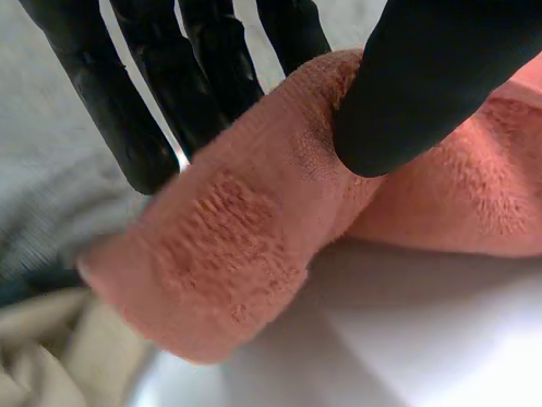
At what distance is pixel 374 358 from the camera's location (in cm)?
20.9

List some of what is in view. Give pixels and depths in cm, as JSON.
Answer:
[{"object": "beige cloth", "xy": [4, 380], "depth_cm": 21.1}]

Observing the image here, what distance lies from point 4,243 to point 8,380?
0.08m

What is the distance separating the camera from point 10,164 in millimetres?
351

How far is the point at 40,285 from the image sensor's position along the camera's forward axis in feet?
0.86

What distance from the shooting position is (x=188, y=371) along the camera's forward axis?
9.62 inches

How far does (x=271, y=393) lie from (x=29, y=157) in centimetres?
54.4

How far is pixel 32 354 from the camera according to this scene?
0.24 metres

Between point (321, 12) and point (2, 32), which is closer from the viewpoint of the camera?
point (2, 32)

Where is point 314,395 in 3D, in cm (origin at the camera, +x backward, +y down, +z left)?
(-20.5, 9.0, -2.1)

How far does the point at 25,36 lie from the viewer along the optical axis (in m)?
0.56

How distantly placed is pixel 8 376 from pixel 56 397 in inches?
1.01

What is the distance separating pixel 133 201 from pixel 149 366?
0.14 meters

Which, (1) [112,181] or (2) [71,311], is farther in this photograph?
(1) [112,181]

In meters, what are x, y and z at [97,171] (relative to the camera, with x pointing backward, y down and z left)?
(-0.339, -0.025, 0.138)

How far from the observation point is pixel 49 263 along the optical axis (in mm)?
263

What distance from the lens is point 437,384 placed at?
18.9 cm

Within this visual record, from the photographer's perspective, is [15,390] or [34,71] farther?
[34,71]
